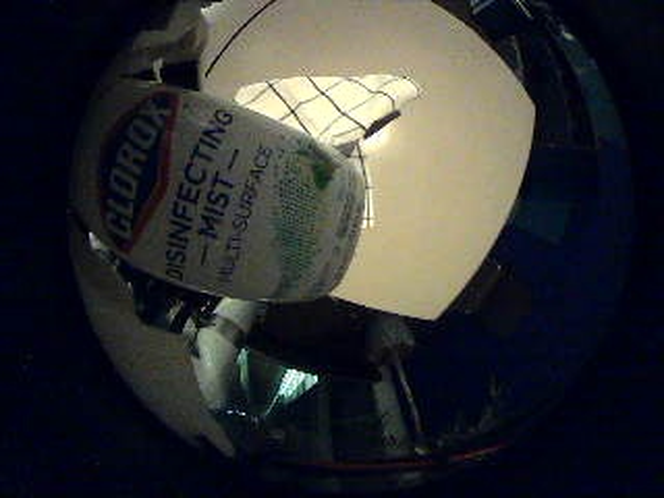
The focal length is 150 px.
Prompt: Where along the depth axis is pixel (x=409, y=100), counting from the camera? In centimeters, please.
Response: 17.3 centimeters

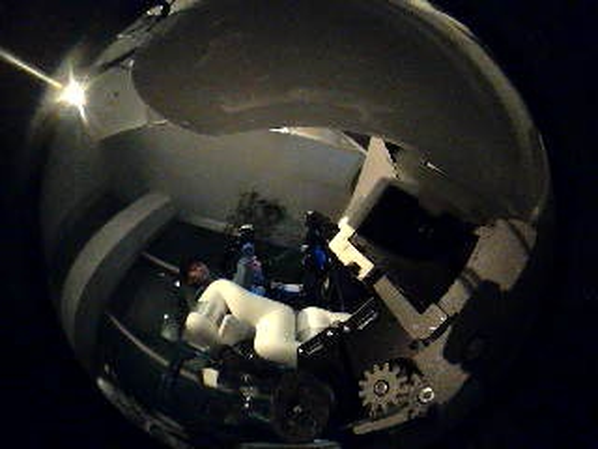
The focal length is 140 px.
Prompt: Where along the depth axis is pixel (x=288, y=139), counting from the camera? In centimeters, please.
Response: 165.2 centimeters

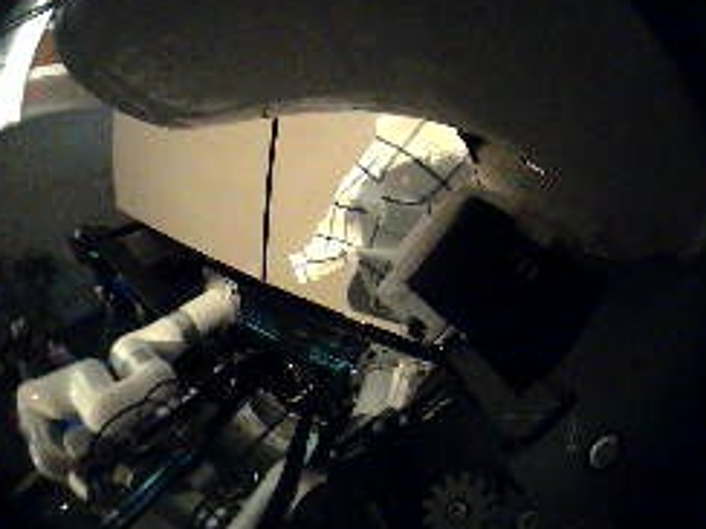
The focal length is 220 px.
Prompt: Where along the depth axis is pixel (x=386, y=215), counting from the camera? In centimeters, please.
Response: 23.7 centimeters

